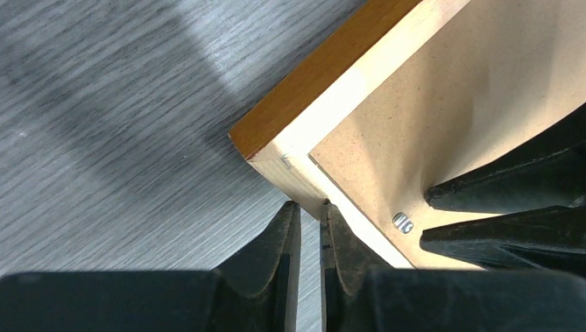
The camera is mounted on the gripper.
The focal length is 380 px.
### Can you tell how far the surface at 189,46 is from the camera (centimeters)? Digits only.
11.0

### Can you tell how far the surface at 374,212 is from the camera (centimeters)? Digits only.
18.1

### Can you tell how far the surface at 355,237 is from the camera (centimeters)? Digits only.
10.2

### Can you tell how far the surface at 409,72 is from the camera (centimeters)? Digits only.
14.1

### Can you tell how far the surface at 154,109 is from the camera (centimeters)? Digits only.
11.6

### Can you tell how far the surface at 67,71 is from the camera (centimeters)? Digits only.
9.9

